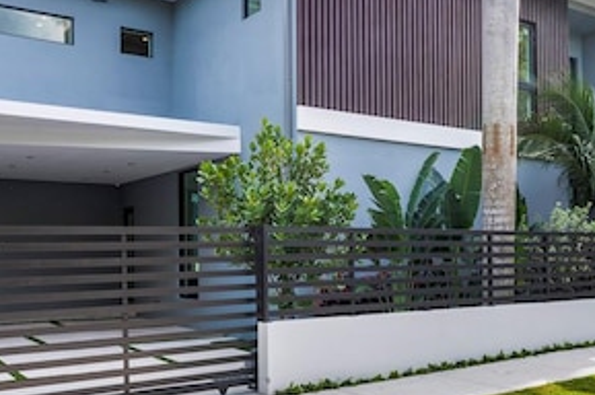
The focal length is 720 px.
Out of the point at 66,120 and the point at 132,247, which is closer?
the point at 132,247

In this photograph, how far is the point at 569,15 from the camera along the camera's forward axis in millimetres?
15232

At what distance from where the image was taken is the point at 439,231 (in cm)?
870

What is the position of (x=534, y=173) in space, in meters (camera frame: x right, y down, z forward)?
(4.69, -0.47, 13.77)

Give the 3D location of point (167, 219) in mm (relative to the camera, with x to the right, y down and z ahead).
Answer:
(-2452, 446, 14385)

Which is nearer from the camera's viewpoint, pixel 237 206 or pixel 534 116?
pixel 237 206

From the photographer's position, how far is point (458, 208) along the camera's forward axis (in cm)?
1052

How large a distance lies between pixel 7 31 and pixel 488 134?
28.7 feet

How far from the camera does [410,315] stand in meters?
8.42

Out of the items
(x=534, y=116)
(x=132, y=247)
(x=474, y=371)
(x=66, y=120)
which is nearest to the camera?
(x=132, y=247)

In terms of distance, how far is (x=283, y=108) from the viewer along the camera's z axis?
436 inches

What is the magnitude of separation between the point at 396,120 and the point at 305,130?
183cm

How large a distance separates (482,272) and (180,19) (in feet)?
28.2

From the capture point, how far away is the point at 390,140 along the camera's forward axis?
11754mm

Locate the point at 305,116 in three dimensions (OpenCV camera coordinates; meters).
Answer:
(0.16, -1.19, 10.87)

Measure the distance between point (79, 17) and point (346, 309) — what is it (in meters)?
8.89

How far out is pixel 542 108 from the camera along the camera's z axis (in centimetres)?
1347

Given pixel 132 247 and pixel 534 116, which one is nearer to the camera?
pixel 132 247

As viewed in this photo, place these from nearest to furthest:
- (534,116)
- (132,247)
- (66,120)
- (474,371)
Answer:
1. (132,247)
2. (474,371)
3. (66,120)
4. (534,116)

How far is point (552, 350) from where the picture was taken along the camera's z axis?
961 centimetres

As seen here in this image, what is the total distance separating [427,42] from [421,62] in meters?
0.40

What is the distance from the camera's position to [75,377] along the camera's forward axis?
660 cm

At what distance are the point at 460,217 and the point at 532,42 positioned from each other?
17.2 ft
